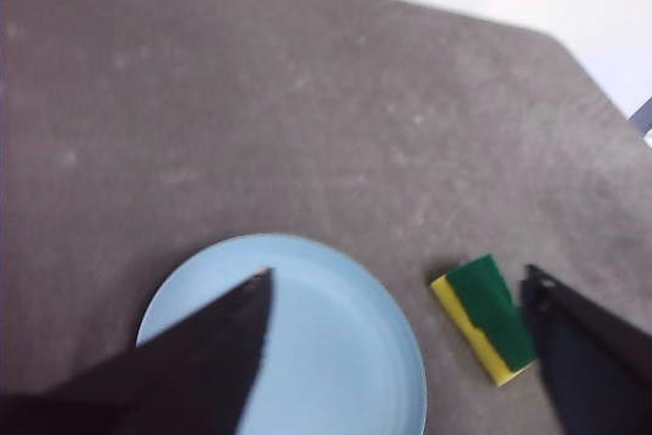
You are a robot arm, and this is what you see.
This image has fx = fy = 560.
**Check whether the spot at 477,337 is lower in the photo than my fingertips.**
yes

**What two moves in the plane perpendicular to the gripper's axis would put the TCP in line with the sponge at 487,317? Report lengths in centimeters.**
right 7.7, down 21.8

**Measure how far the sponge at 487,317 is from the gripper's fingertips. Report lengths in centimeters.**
37.7

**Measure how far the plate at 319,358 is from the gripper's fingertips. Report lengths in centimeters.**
29.5

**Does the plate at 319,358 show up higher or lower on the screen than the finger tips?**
lower

